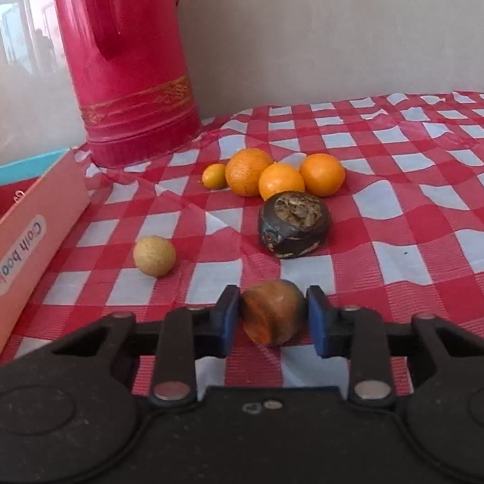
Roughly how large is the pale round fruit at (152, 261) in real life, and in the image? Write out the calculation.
Actual size ≈ 2.5 cm
Opposite edges: (148, 276), (160, 236)
Apparent size = √((160 − 148)² + (276 − 236)²) = 42 px
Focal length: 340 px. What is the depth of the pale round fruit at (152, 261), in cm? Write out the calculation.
Depth = focal length × actual size ÷ apparent size = 340 × 2.5 ÷ 42 = 20.2 cm
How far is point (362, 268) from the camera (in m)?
0.182
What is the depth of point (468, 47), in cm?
42.2
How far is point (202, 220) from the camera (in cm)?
24.4
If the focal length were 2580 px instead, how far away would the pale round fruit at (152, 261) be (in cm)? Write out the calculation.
Depth = focal length × actual size ÷ apparent size = 2580 × 2.5 ÷ 42 = 153.6 cm
